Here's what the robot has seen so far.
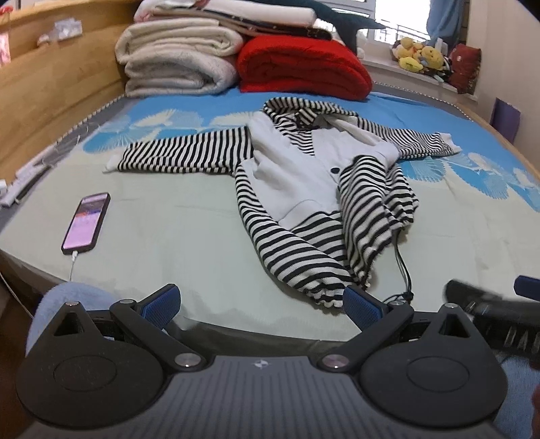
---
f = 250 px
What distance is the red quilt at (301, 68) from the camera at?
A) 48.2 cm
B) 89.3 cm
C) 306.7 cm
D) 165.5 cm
B

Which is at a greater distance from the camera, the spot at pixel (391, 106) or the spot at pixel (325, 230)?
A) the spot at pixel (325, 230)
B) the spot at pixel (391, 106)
B

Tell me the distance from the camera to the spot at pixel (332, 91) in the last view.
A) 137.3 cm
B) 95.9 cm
B

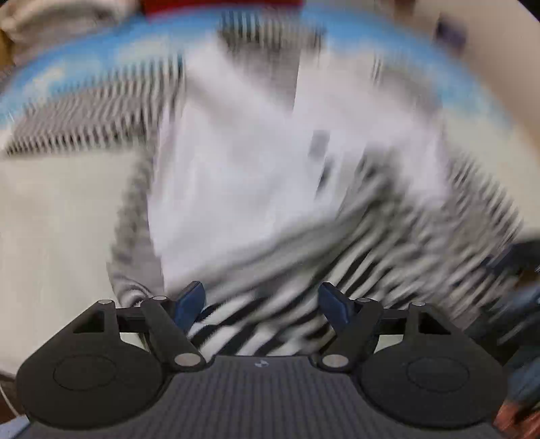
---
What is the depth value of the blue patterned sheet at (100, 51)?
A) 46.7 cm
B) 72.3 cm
A

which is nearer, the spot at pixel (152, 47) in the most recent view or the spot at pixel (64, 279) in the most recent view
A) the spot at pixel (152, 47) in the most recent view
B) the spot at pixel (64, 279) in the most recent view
B

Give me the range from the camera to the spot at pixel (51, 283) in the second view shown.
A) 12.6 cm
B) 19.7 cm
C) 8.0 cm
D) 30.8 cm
B

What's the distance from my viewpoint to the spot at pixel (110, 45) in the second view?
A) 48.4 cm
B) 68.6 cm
A

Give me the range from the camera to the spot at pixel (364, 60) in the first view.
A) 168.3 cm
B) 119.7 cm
B

